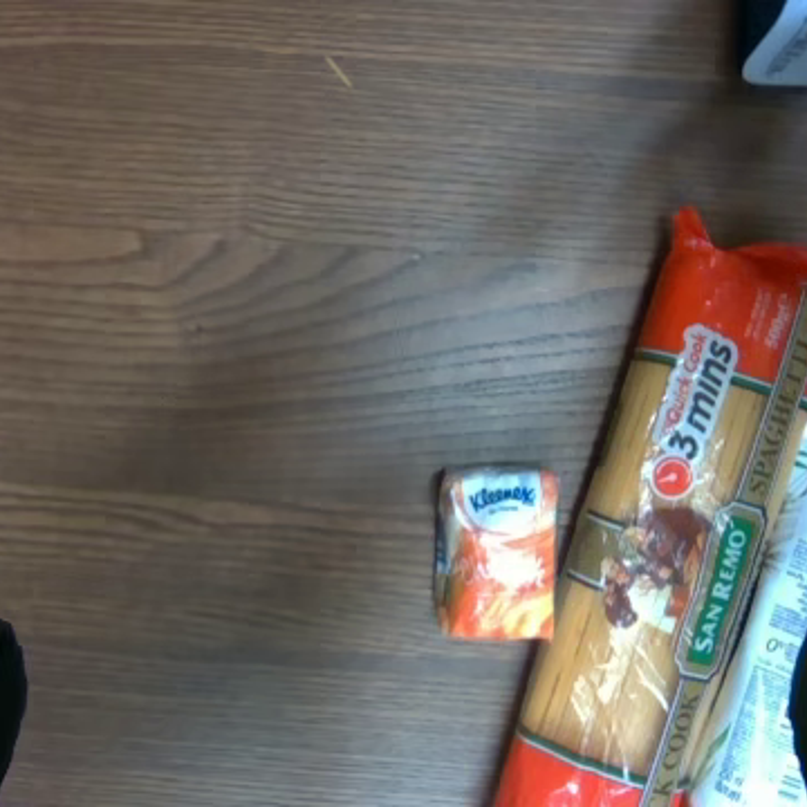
three-part end effector move to the green strip seen at 550,747 - 7.0 centimeters to the right, 20.9 centimeters down, 15.5 centimeters forward
